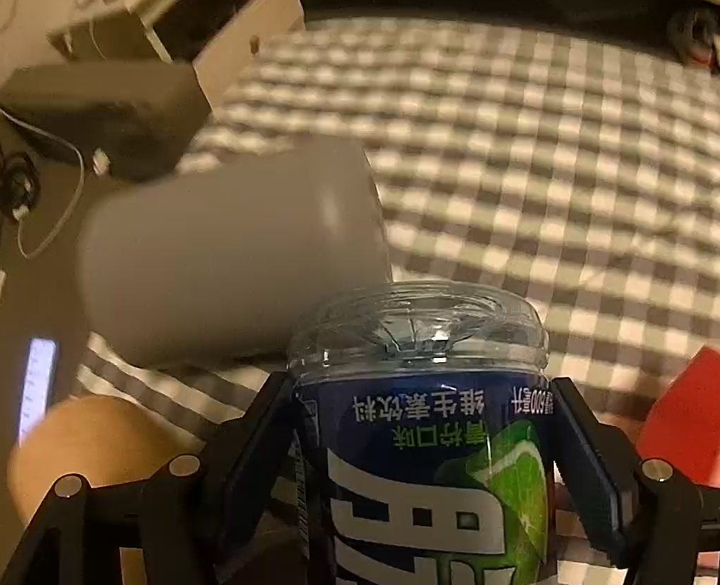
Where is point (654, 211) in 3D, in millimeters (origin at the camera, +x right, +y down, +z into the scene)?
(124, -33, 150)

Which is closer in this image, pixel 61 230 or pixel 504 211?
pixel 504 211

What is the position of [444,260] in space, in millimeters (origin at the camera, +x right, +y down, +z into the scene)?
(33, -13, 168)

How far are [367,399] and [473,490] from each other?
2.8 cm

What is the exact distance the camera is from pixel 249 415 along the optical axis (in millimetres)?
95

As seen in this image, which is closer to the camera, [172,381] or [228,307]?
[228,307]

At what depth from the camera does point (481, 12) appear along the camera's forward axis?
94.0 cm

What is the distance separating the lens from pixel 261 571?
0.136 metres

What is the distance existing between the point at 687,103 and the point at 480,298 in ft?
0.609

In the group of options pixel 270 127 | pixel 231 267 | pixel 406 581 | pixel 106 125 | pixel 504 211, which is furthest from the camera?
pixel 106 125

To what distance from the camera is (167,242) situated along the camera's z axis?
0.394 ft

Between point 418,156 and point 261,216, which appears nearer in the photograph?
point 261,216

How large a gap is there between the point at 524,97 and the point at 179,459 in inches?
8.13

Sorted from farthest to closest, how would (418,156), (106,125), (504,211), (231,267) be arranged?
(106,125) > (418,156) > (504,211) > (231,267)

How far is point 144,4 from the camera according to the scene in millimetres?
573

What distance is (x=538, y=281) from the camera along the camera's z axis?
0.155 metres

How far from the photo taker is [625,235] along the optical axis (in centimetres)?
15.1

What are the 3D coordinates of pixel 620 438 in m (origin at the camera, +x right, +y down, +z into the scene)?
(0.055, 0.033, 0.077)

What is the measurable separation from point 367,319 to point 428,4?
3.979ft

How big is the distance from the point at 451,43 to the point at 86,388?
275mm

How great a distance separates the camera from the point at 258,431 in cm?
9.0

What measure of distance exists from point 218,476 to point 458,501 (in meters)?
0.047

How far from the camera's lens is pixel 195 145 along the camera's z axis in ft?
0.758
